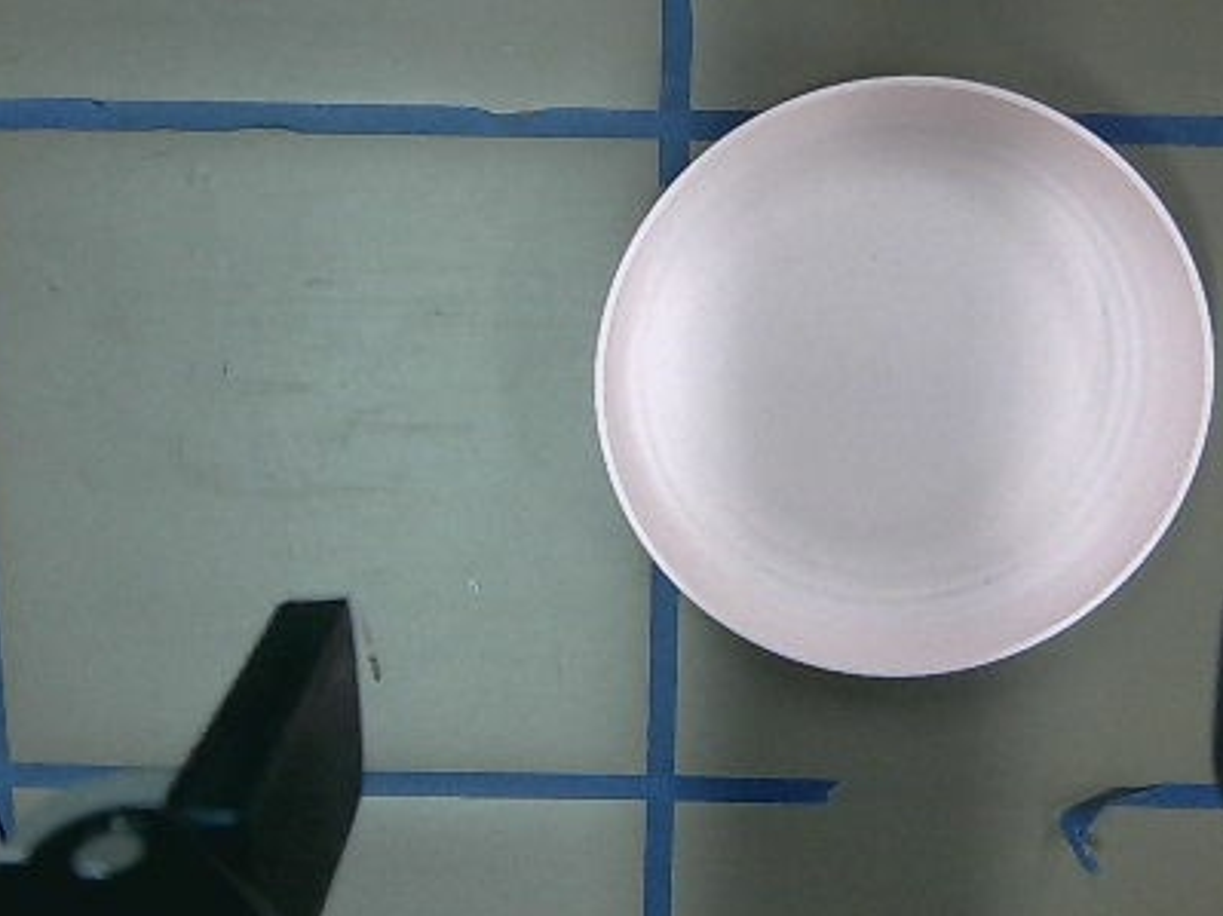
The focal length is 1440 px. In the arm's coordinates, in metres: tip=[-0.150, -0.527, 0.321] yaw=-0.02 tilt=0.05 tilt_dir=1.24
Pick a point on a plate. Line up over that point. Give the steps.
Plate: pixel (905, 353)
Where the gripper would land: (725, 248)
Gap right in the image ≈ 0.060 m
Gap up in the image ≈ -0.038 m
Image right, in the arm's axes = (cos(yaw), sin(yaw)) = (cos(-0.02), sin(-0.02)) = (1.000, -0.020)
Image up, in the arm's axes = (-sin(yaw), cos(yaw)) = (0.020, 1.000)
Move = gap right × image right + gap up × image up = 0.060 × (1.000, -0.020) + (-0.038) × (0.020, 1.000) = (0.059, -0.039) m
Goal = tip + move = (-0.150, -0.527) + (0.059, -0.039) = (-0.091, -0.566) m
Length of the move = √(0.059² + (-0.039)²) = 0.071 m
Lined up before moving (within 0.02 m)? 0.071 ≥ 0.02, so no
